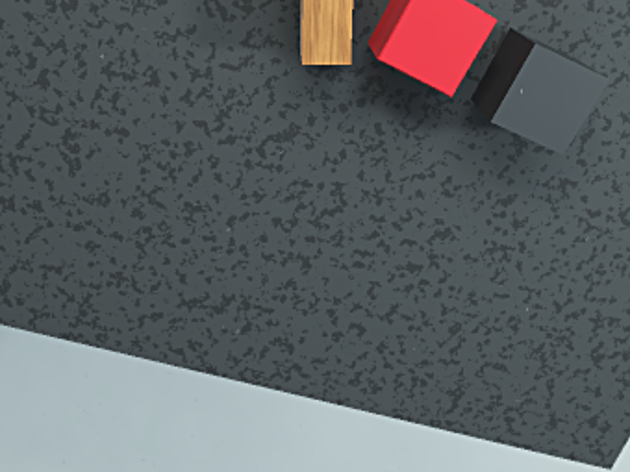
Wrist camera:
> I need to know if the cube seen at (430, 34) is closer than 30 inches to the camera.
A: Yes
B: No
A
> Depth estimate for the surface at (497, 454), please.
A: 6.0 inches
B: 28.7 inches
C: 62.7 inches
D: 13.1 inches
C
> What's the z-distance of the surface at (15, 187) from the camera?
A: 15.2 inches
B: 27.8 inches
A
